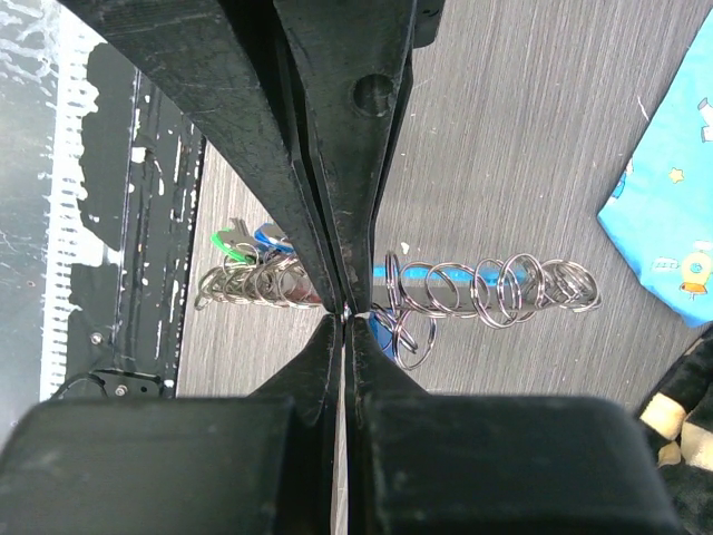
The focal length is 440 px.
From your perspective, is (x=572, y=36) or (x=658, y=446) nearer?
(x=572, y=36)

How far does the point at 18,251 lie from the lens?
398 mm

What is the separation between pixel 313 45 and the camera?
7.0 centimetres

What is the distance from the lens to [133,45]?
0.068 metres

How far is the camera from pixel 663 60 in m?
0.375

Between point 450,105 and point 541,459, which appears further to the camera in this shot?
point 450,105

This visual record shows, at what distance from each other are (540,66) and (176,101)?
1.260 feet

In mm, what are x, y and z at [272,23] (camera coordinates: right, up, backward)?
(-15, 46, -81)

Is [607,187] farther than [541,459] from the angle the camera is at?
Yes

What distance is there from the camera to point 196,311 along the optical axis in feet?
1.350

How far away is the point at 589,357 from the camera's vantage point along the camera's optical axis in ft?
1.389

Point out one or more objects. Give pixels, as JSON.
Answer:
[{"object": "keyring", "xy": [490, 290]}]

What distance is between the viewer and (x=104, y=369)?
420mm

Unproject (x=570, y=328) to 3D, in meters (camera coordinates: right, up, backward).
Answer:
(0.212, -0.054, -0.418)

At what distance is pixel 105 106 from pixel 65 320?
20.1 cm

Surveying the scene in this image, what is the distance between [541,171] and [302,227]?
34.4 cm

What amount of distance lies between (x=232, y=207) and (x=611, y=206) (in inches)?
13.26

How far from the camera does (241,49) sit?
69 mm
